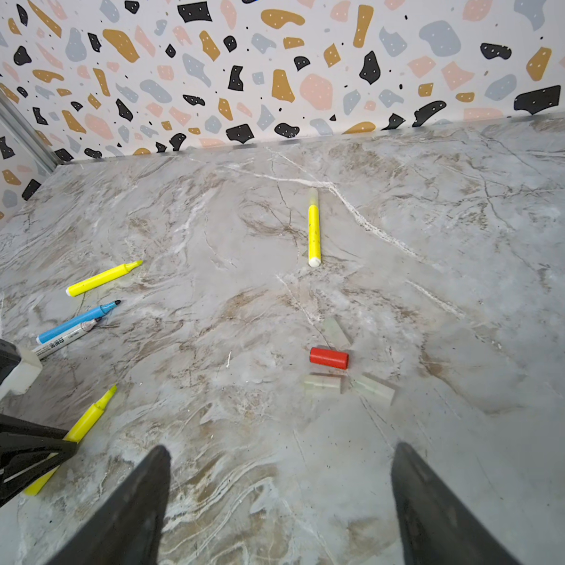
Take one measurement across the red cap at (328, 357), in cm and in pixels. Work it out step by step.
Actual size ~ 3.9 cm
Opposite edges: (310, 354), (348, 362)
Size in pixels = sqrt((348 - 310)**2 + (362 - 354)**2) = 39 px
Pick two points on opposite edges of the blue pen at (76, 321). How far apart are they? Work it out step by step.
Actual size ~ 12.1 cm
Opposite edges: (37, 340), (120, 302)
Size in pixels = sqrt((120 - 37)**2 + (340 - 302)**2) = 91 px
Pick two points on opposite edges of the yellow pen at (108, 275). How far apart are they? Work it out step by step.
Actual size ~ 12.0 cm
Opposite edges: (67, 293), (142, 261)
Size in pixels = sqrt((142 - 67)**2 + (293 - 261)**2) = 82 px
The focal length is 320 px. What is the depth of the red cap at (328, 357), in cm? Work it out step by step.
Distance from the camera = focal length * actual size / size in pixels = 320 * 3.9 / 39 = 32.0 cm
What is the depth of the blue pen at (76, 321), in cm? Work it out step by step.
Distance from the camera = focal length * actual size / size in pixels = 320 * 12.1 / 91 = 42.5 cm
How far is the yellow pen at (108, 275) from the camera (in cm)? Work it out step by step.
Distance from the camera = focal length * actual size / size in pixels = 320 * 12.0 / 82 = 46.8 cm
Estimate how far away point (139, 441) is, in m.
0.34
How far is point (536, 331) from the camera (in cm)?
30.0
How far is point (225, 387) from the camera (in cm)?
34.5
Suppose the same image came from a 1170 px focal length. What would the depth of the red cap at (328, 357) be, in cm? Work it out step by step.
Distance from the camera = focal length * actual size / size in pixels = 1170 * 3.9 / 39 = 117.0 cm
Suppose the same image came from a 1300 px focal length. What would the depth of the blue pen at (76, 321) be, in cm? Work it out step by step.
Distance from the camera = focal length * actual size / size in pixels = 1300 * 12.1 / 91 = 172.9 cm
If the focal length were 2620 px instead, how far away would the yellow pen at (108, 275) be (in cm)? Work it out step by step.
Distance from the camera = focal length * actual size / size in pixels = 2620 * 12.0 / 82 = 383.4 cm
